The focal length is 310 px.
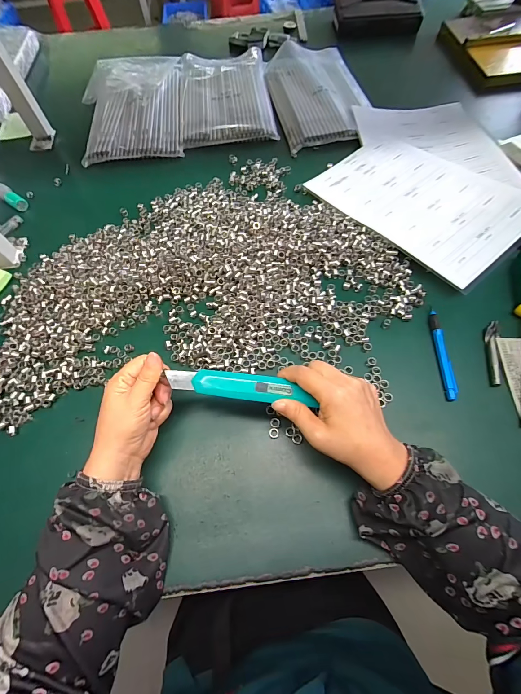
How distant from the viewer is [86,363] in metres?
0.396

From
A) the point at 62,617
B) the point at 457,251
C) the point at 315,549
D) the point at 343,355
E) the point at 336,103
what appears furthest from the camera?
the point at 336,103

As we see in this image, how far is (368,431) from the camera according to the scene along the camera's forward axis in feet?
0.888

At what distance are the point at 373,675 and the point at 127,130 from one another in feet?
2.756

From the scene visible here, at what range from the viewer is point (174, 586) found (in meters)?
0.294

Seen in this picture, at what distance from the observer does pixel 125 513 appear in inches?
10.79

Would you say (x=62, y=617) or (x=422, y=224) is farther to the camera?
(x=422, y=224)

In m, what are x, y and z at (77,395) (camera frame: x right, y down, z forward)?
(-0.224, 0.059, 0.384)

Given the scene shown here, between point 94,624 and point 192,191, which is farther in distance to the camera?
point 192,191

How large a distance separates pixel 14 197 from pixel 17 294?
8.20 inches

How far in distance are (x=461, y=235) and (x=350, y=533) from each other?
42.0 centimetres

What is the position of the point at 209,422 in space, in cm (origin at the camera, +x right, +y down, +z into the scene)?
(-6.0, 8.8, 36.6)

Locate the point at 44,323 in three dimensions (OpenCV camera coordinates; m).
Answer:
(-0.287, -0.031, 0.417)

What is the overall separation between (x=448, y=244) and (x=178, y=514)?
48.5 cm

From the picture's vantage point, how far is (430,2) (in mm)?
891

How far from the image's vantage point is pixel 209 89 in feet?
2.183

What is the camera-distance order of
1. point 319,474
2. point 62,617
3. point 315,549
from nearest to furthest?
point 62,617
point 315,549
point 319,474

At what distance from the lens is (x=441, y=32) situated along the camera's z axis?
79.6cm

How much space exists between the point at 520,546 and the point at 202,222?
528mm

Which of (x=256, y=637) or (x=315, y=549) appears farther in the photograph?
(x=256, y=637)

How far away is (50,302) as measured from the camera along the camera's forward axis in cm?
43.0

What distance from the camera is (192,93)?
66.2 cm

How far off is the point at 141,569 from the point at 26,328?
13.14 inches
